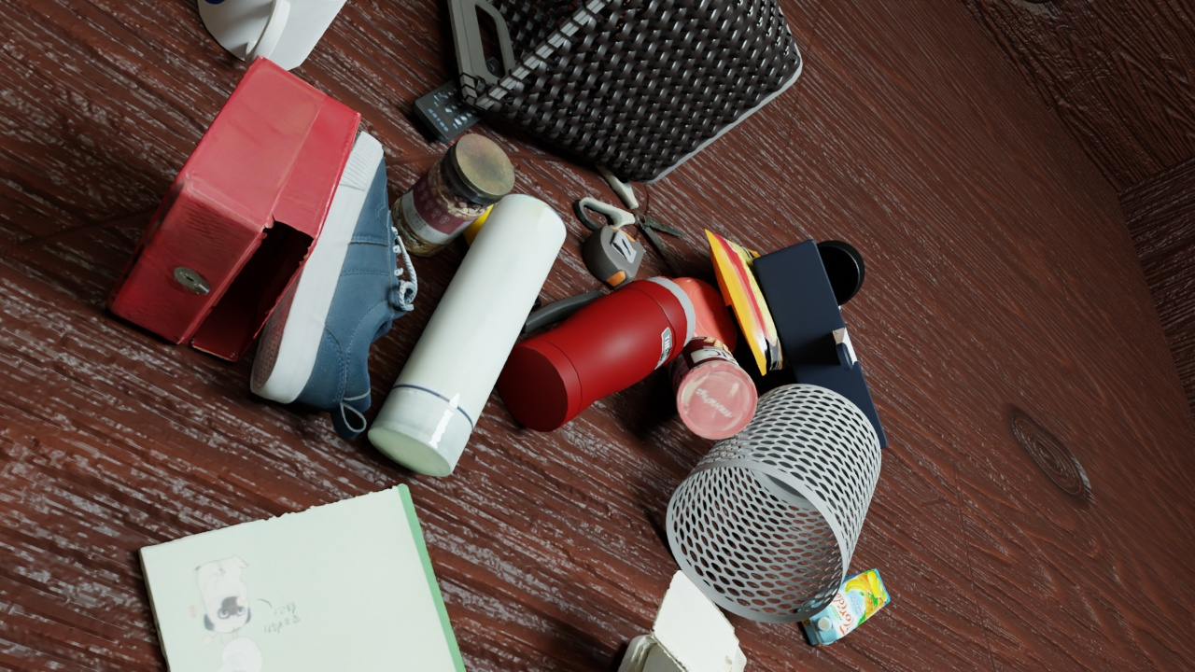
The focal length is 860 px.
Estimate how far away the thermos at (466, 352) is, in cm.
65.3
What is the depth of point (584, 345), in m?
0.72
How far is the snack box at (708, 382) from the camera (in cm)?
80.9
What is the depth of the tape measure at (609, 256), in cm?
86.9
